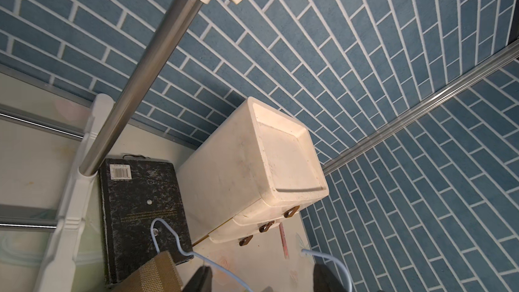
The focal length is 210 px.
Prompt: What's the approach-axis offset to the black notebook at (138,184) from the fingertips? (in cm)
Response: Projected onto the approach axis, the distance from the fingertips to the black notebook comes to 29.0 centimeters.

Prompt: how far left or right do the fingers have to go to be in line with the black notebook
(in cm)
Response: The TCP must translate sideways to align with the black notebook, by 25.5 centimeters left.

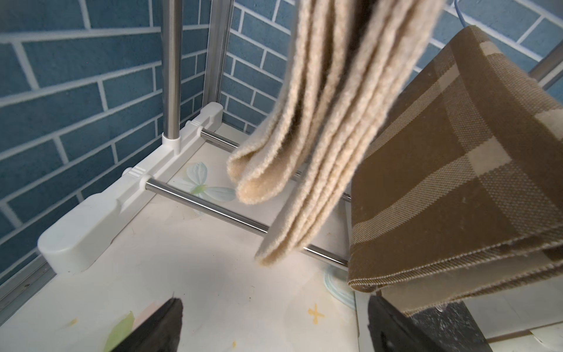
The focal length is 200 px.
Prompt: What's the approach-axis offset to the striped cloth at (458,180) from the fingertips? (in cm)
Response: Projected onto the approach axis, the distance from the fingertips to the striped cloth comes to 9.3 centimeters.

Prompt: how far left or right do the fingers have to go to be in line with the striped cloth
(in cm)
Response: The TCP must translate sideways to align with the striped cloth, by 15.9 centimeters right.

